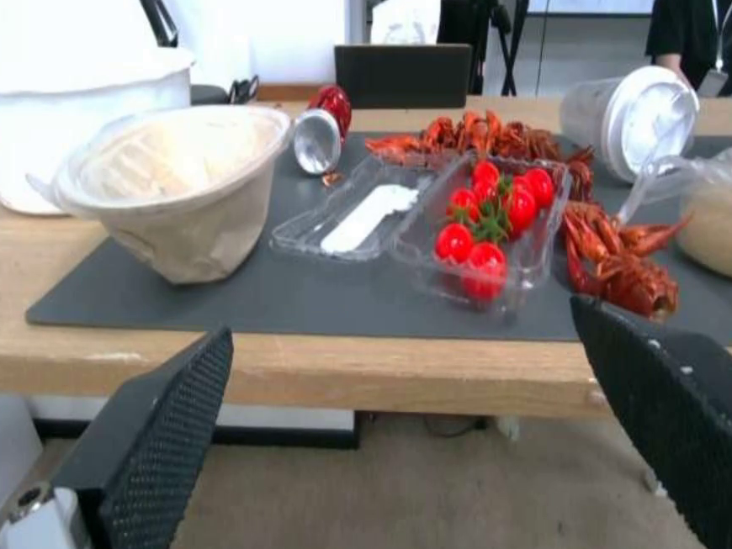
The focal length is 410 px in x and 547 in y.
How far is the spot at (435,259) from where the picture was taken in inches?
About 10.5 inches
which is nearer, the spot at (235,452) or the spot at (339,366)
The spot at (339,366)
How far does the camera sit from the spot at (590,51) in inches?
About 104.7 inches
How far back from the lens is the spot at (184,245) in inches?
About 10.3 inches
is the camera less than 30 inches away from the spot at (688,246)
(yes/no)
Yes
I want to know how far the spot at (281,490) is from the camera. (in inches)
About 43.0 inches
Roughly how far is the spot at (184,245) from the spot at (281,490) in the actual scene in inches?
About 37.5 inches
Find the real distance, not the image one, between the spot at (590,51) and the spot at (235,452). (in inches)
About 109.4 inches
